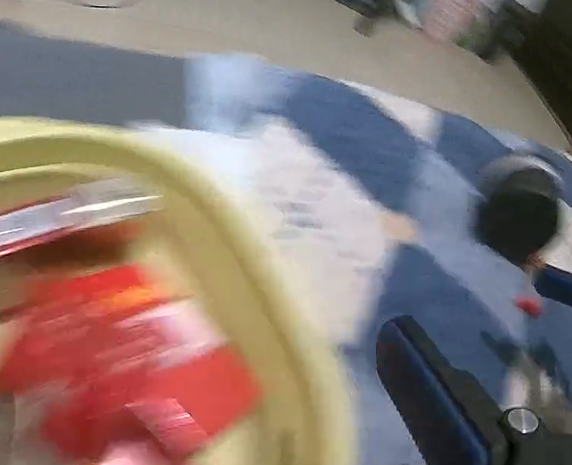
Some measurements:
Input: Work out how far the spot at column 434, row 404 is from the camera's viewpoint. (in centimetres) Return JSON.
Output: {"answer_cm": 9.0}
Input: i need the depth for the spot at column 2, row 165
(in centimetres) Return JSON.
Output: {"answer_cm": 21.4}
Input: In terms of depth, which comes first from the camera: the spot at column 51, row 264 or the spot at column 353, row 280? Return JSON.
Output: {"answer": "spot at column 51, row 264"}
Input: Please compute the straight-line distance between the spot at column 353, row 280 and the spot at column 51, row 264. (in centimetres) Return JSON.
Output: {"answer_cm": 17.7}
